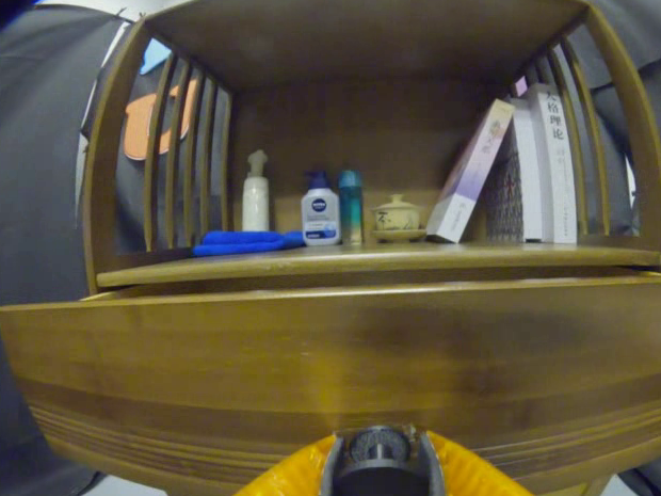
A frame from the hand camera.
Which of the folded blue cloth and the spot at pixel 295,185 is at the front, depth-wise? Don't guess: give "n/a" if it isn't shown.
The folded blue cloth is in front.
Point to the teal bottle, then give the depth in cm. Don't guess: give "n/a" if it isn't shown.
349,206, 57.7 centimeters
